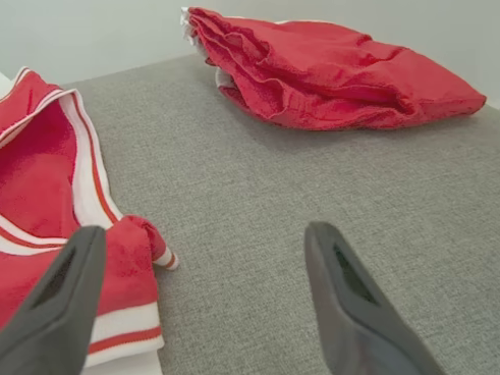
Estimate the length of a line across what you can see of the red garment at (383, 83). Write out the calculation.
Real size ≈ 17.7 cm
Edge pixels: (210, 64), (482, 94)
Size in the image = √((482 − 210)² + (94 − 64)²) = 274 px
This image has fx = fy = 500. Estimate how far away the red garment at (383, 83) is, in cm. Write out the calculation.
Distance = focal length × real size / size in the image = 500 × 17.7 / 274 = 32.3 cm
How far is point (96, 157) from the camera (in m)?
0.290
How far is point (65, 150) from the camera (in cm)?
30.5
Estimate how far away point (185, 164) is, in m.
0.303
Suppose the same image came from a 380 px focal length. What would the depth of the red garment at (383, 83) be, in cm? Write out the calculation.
Distance = focal length × real size / size in the image = 380 × 17.7 / 274 = 24.5 cm
